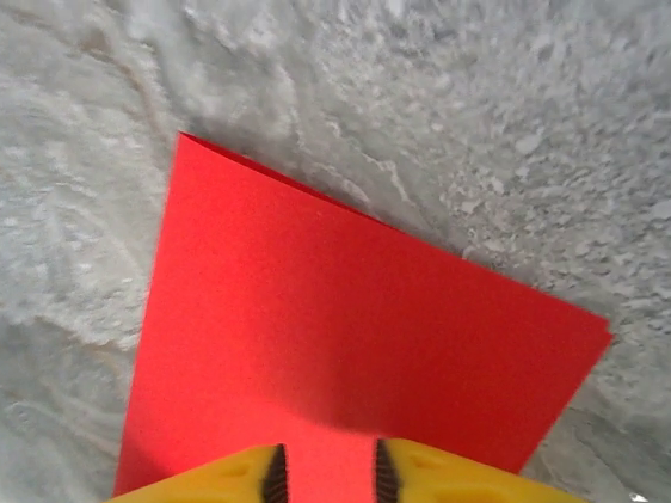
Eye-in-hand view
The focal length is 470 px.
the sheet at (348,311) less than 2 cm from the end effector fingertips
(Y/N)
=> N
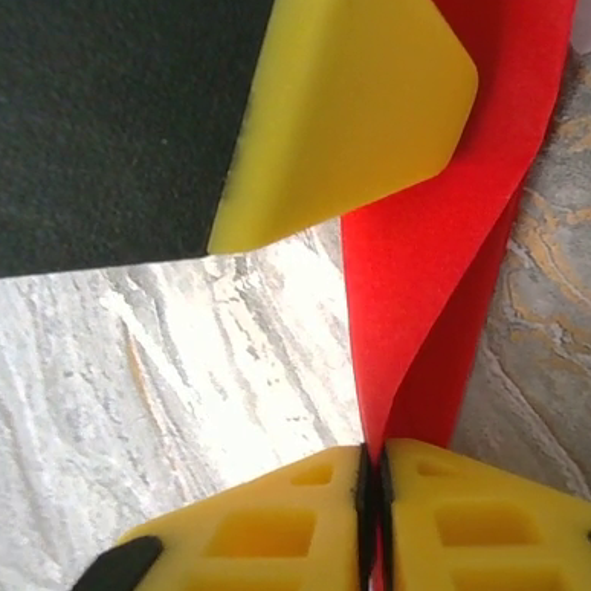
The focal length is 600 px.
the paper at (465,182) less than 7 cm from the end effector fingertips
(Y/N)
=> Y
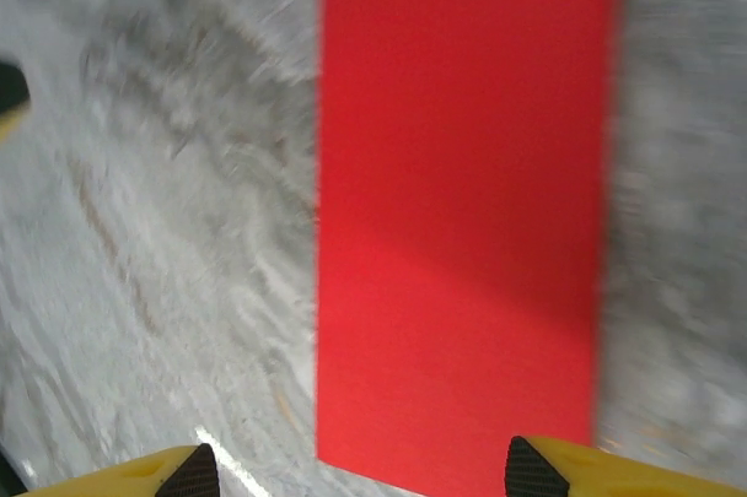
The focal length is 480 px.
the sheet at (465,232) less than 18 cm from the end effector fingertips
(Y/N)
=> Y
